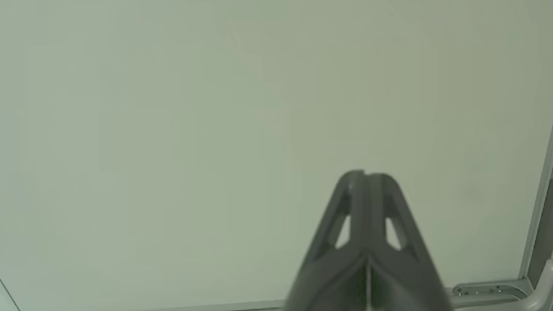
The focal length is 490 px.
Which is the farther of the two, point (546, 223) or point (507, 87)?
point (546, 223)

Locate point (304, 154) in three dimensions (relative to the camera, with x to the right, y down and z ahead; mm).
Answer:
(55, -2, 922)

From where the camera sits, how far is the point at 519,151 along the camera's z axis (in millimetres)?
887

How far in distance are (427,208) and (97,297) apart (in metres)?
0.763

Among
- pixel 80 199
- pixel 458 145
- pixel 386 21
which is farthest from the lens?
pixel 80 199

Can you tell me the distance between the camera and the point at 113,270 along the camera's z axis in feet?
3.649

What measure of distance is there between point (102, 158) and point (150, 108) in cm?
14.9

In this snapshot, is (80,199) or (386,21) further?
(80,199)

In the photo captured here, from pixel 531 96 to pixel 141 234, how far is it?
2.677 feet

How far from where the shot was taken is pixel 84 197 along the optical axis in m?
1.004

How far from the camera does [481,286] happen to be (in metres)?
1.074

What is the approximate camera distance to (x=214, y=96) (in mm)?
869

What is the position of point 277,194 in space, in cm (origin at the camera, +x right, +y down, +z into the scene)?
(0.5, 7.7, 97.5)

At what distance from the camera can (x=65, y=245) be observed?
42.47 inches

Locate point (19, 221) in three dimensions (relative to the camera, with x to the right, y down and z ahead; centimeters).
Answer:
(-50.7, 13.2, 104.9)

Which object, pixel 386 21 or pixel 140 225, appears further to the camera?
pixel 140 225

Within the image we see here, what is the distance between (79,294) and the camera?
45.62 inches

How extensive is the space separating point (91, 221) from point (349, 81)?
1.955ft

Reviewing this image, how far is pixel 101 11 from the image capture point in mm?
802

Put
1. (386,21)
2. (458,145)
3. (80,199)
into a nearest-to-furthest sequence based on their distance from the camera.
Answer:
(386,21) → (458,145) → (80,199)

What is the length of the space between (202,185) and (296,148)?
20.1 centimetres

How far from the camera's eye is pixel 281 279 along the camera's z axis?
42.47 inches

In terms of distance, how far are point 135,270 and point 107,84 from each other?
17.38 inches
